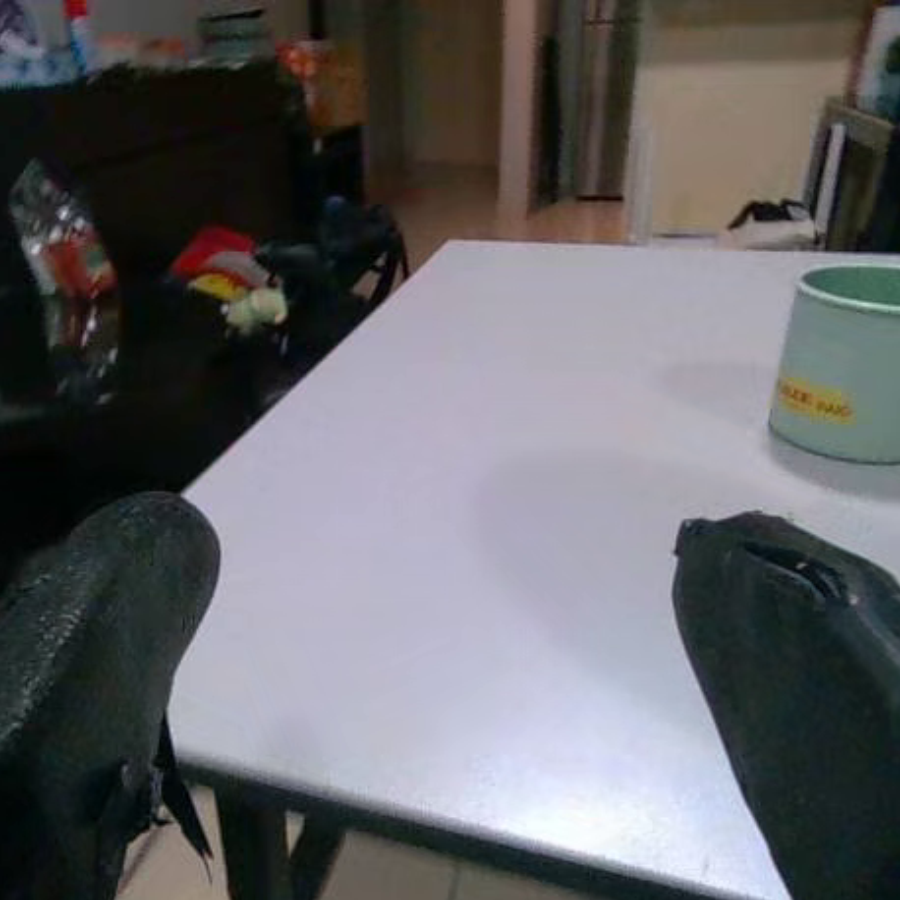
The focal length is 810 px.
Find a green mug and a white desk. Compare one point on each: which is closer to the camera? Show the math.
Green mug: at (871, 364), depth ≈ 37.0 cm
White desk: at (566, 570), depth ≈ 33.3 cm
Comparison: 33.3 < 37.0
Answer: white desk
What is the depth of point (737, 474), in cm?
39.2
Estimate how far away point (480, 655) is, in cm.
29.3
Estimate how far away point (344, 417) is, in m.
0.46
